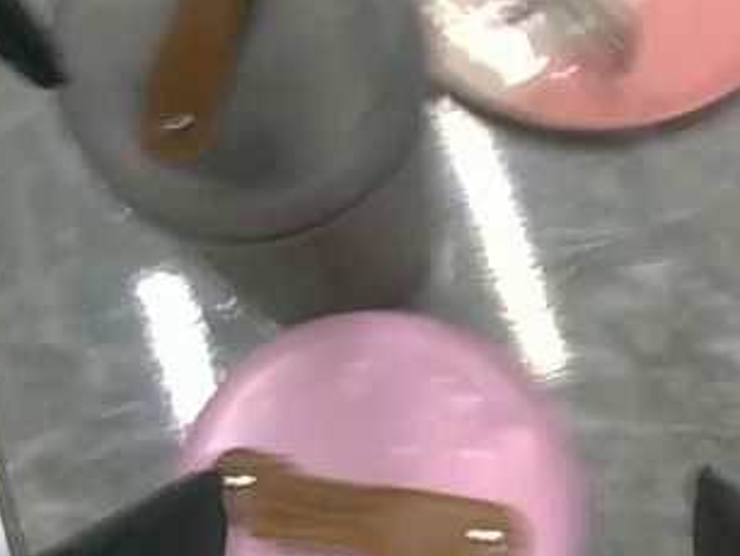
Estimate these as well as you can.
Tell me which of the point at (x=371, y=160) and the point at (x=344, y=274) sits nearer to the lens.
point at (x=371, y=160)
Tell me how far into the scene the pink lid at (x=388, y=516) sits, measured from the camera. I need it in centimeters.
22.7
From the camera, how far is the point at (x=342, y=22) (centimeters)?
26.5
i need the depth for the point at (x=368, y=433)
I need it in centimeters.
23.9
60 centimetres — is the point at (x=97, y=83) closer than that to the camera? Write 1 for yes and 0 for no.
1
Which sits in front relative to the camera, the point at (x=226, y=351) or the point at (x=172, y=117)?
point at (x=172, y=117)
